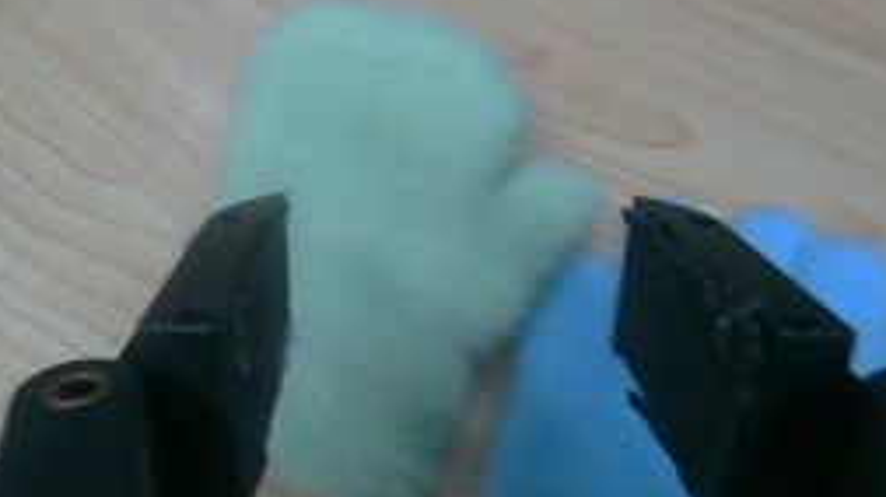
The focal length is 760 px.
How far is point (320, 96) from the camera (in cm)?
17.2
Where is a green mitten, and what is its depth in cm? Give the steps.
Position in the image: (439, 218)
Edges: (230, 168), (508, 332)
Apparent size = sqrt((508 - 230)^2 + (332 - 168)^2) = 323 px
Real size: about 7.0 cm
Depth = focal length * real size / apparent size = 760 * 7.0 / 323 = 16.5 cm
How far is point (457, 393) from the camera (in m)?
0.149
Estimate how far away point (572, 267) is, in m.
0.168
